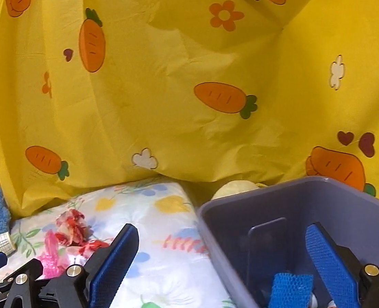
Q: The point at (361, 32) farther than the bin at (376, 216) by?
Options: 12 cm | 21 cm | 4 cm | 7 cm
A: 4 cm
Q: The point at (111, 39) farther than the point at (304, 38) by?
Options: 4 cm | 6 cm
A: 6 cm
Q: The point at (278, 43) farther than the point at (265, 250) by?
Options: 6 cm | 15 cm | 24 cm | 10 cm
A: 15 cm
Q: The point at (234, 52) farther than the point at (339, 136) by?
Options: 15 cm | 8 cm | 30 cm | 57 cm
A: 15 cm
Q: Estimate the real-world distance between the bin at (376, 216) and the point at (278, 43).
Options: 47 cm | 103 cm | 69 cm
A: 47 cm
